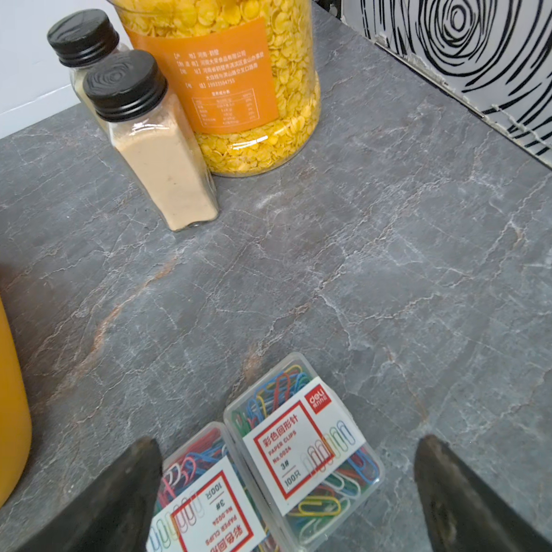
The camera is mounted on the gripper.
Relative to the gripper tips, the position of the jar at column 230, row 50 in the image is higher.
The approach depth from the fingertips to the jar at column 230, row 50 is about 15.7 centimeters.
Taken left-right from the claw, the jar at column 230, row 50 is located 3.6 centimeters to the left.
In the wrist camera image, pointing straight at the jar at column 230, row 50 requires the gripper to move up.
